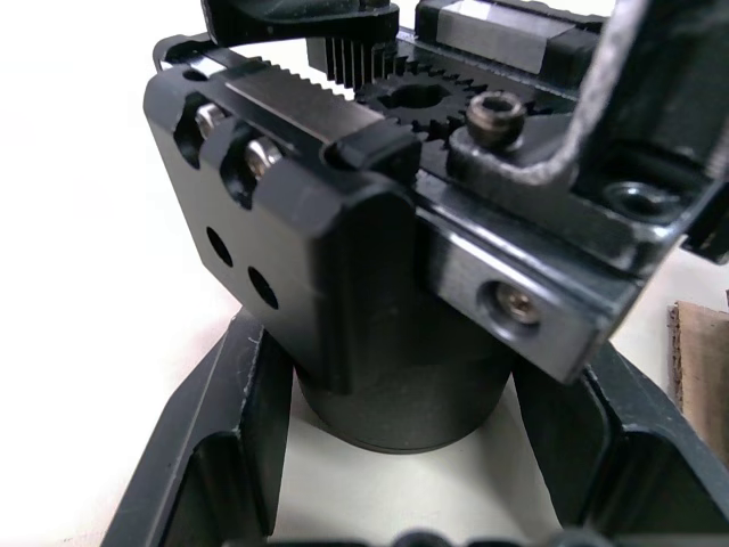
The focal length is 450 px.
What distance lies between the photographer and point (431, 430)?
0.079m

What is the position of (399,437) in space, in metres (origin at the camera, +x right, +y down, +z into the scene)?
(0.006, 0.030, 0.080)

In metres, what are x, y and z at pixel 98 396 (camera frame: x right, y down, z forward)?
(-0.056, 0.027, 0.093)

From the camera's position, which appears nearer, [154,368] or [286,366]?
[286,366]

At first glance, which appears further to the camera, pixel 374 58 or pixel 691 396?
pixel 691 396

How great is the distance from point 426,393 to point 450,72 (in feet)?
0.158

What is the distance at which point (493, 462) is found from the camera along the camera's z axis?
0.285 feet

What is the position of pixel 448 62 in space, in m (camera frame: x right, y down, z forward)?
(0.012, -0.030, 0.066)

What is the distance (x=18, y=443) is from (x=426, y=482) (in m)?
0.079

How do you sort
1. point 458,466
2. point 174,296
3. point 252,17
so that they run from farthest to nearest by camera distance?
point 174,296 > point 458,466 > point 252,17

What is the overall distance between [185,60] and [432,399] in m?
0.065

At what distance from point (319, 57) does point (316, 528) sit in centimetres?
8.4

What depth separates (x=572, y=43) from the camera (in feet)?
0.197

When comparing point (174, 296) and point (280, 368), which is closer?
point (280, 368)

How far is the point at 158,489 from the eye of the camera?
0.173 feet

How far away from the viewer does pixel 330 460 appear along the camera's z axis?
0.087 metres

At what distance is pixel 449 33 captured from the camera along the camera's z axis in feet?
0.230

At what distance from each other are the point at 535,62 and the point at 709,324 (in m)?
0.086

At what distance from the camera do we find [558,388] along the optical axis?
2.75 inches

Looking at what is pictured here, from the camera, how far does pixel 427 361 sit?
62 millimetres

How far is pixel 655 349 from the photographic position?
106mm

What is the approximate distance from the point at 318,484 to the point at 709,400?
0.084 m

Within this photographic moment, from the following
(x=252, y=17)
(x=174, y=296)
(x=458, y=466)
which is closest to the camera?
(x=252, y=17)
